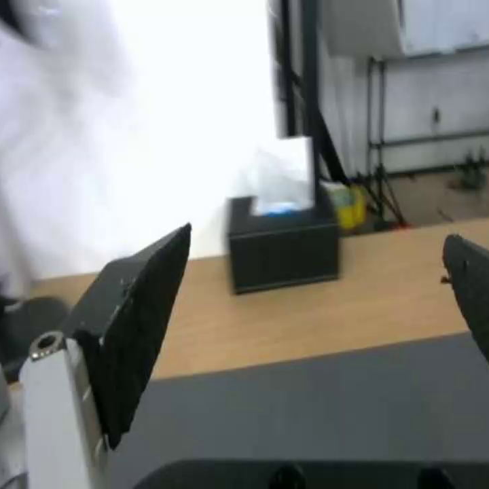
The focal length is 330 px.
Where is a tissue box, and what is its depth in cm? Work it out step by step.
Position in the image: (291, 248)
Edge pixels: (228, 247), (339, 233)
Size in pixels = √((339 - 228)² + (247 - 233)²) = 112 px
Physical size ≈ 19.2 cm
Depth = focal length × physical size / size in pixels = 330 × 19.2 / 112 = 56.6 cm
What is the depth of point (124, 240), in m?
0.678
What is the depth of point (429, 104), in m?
3.067
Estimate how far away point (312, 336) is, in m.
0.507
